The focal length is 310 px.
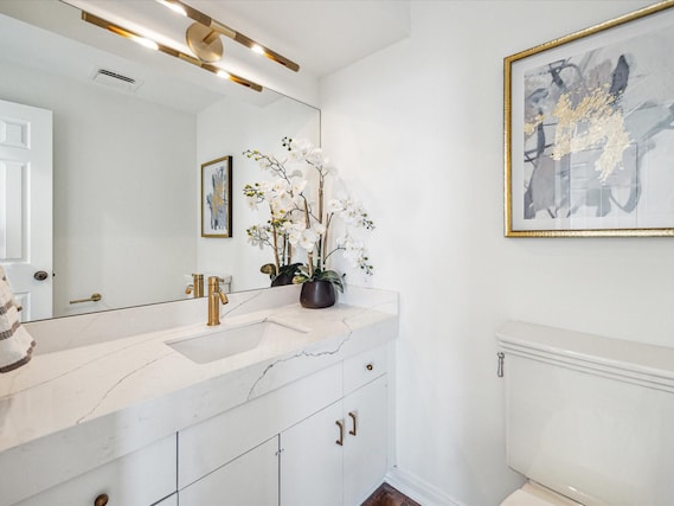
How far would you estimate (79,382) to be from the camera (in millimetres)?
816

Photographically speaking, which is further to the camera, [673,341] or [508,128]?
[508,128]

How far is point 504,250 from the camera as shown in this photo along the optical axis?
1.18m

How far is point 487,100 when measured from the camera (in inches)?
47.1

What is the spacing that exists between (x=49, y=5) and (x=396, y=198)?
4.55ft

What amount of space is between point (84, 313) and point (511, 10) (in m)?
1.87

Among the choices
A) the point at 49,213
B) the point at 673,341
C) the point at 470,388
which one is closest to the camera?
the point at 673,341

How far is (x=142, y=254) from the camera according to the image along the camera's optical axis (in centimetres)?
124

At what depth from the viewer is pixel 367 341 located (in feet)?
4.36

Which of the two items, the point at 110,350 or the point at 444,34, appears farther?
the point at 444,34

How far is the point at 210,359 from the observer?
4.12ft

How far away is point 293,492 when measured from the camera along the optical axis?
1.06m

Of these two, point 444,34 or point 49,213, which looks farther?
point 444,34

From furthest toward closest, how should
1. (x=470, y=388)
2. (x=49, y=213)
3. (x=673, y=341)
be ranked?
1. (x=470, y=388)
2. (x=49, y=213)
3. (x=673, y=341)

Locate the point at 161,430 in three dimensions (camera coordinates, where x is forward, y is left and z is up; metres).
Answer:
(0.75, 0.41, -0.42)

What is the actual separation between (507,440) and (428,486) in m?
0.58

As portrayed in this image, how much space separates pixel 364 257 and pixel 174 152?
0.94m

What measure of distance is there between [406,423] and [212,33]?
190 cm

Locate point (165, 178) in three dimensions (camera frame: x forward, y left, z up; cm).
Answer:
(130, 70, 30)

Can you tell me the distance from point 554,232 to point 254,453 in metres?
1.19

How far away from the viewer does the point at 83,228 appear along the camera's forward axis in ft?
3.65

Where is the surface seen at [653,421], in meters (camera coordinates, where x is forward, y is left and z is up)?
(0.79, -0.82, -0.43)

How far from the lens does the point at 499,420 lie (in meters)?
1.20
